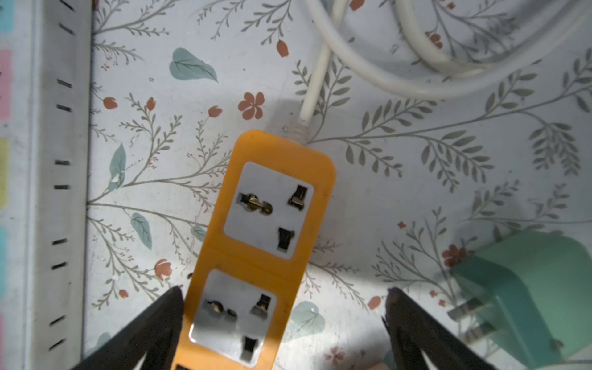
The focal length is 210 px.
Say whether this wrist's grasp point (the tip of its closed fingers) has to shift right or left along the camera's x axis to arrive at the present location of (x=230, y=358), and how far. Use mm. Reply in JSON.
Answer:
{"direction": "left", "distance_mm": 27}

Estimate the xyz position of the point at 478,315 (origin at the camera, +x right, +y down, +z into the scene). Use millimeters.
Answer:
(105, 68, 113)

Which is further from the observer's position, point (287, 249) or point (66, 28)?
point (66, 28)

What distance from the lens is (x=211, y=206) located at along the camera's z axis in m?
0.129

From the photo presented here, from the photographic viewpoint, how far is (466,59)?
0.387ft

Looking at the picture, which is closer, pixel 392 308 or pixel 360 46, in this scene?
pixel 392 308

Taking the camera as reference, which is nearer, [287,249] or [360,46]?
[287,249]

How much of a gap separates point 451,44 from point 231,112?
13.3cm

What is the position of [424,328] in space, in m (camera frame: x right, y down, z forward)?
(0.047, 0.046, 0.070)

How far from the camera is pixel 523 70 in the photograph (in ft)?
0.382

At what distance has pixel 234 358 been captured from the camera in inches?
3.82

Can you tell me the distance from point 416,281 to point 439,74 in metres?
0.112

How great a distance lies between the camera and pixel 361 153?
0.399ft

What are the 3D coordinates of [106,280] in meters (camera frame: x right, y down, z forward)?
(-0.115, 0.060, 0.134)

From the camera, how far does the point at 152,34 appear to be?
0.132 m

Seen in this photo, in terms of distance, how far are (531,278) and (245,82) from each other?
167 mm

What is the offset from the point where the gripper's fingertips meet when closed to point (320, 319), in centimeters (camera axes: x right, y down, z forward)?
(1.9, 2.5, 2.7)

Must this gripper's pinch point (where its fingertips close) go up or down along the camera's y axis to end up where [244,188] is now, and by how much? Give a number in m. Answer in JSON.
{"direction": "up", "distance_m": 0.048}

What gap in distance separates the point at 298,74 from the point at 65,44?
135 mm

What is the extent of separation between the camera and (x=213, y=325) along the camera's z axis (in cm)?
9.8

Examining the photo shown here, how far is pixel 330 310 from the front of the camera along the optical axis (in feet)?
0.400

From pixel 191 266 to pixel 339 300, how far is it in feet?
0.302

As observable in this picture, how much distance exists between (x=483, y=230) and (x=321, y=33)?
5.31 inches

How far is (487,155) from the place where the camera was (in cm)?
11.7

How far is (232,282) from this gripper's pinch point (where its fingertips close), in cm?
2.7
